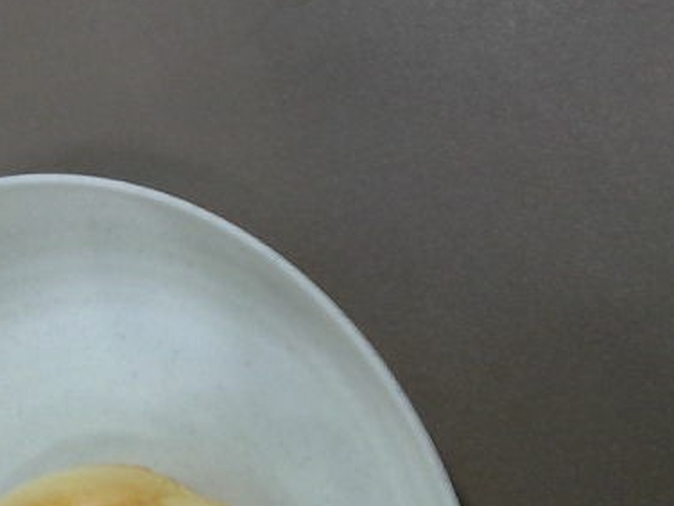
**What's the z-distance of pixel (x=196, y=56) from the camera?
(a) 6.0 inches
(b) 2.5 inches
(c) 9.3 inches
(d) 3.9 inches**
c

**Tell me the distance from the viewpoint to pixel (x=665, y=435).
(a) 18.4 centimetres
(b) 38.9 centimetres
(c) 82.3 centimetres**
a

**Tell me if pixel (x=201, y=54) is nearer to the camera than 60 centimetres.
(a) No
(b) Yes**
b

